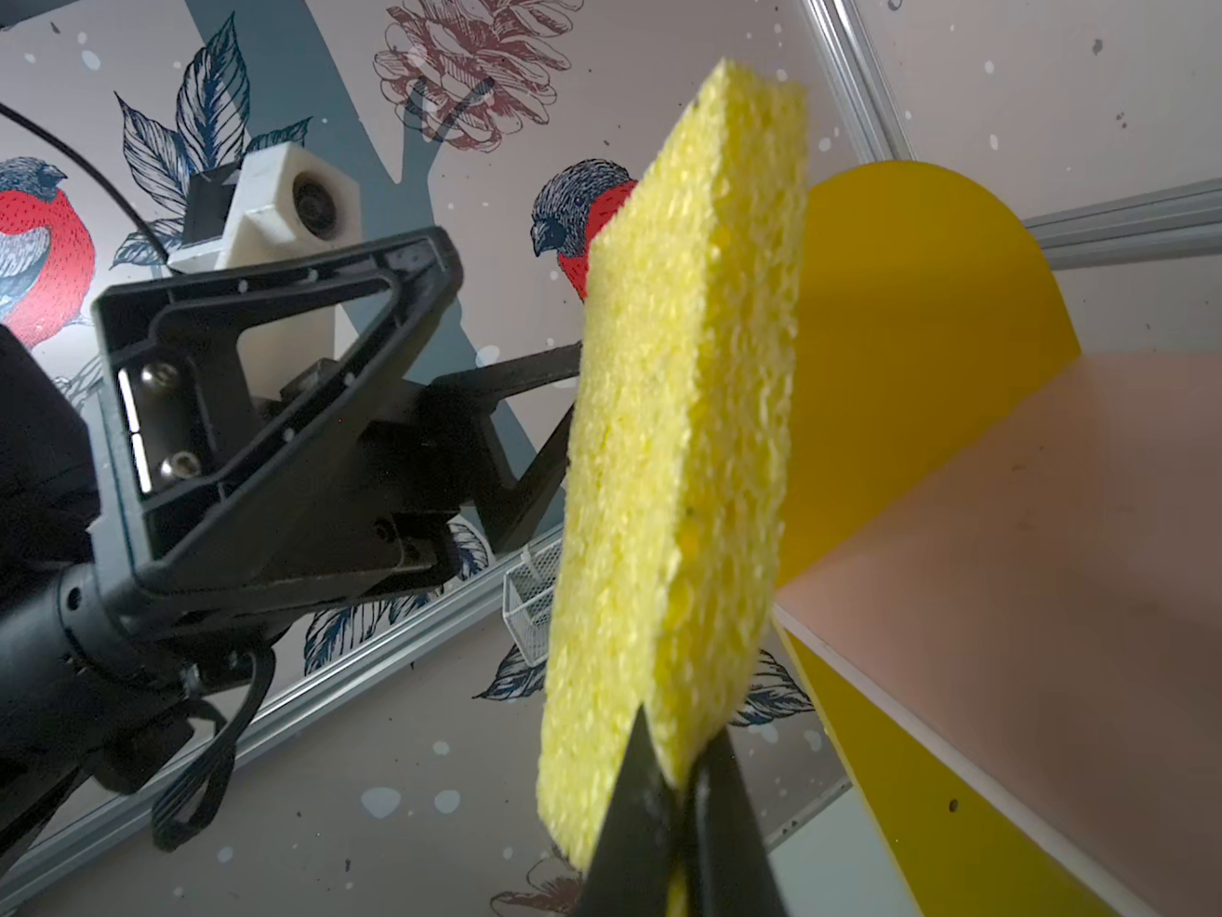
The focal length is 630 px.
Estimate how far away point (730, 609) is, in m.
0.080
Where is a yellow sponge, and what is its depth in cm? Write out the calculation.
Pixel: (679, 441)
Edge pixels: (650, 737), (720, 63)
Size in pixels = √((720 − 650)² + (737 − 63)²) = 678 px
True size ≈ 8.7 cm
Distance from the camera = focal length × true size / size in pixels = 630 × 8.7 / 678 = 8.1 cm
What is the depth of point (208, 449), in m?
0.133
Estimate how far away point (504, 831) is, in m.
0.633
